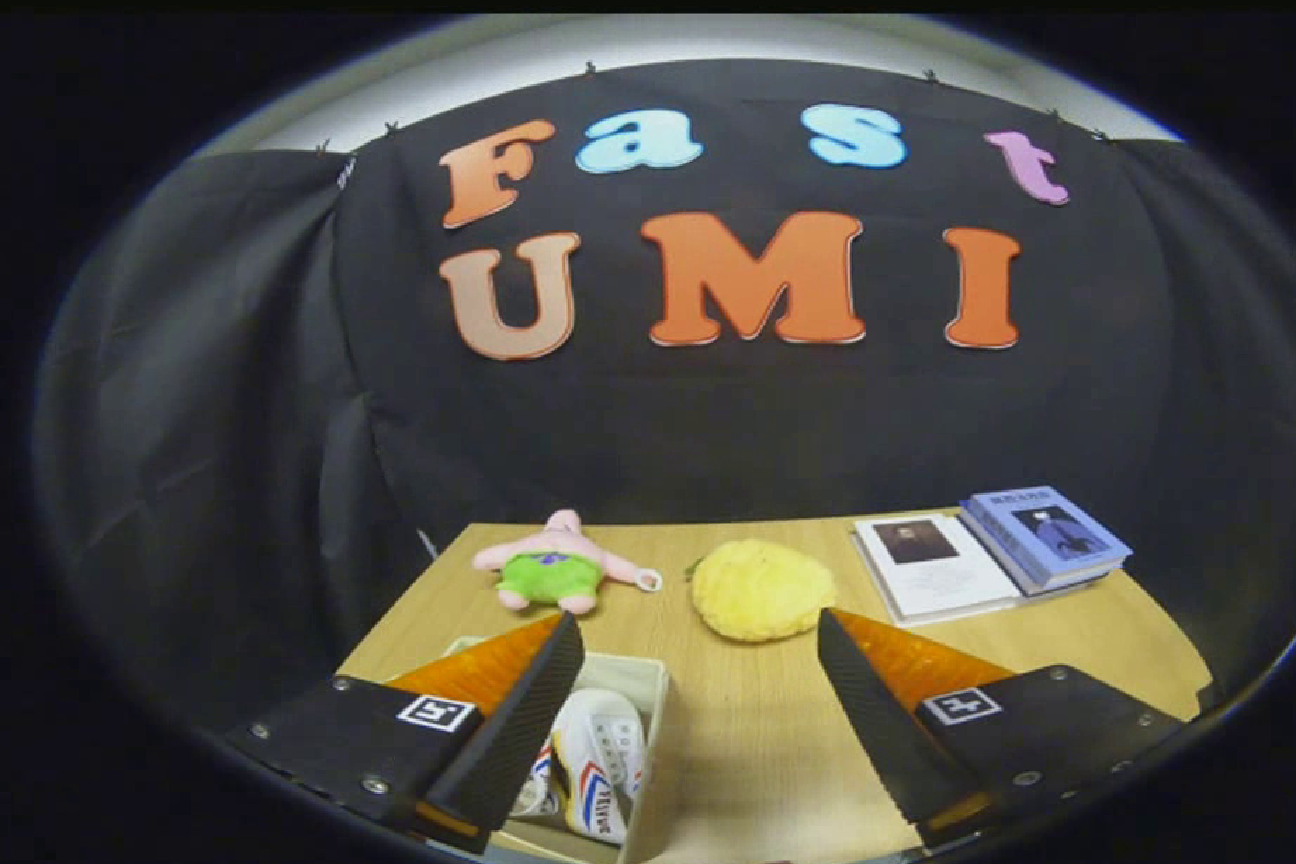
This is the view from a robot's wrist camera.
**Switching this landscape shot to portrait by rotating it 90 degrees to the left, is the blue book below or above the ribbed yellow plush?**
above

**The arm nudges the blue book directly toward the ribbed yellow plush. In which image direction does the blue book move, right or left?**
left

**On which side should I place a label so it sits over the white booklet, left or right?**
right

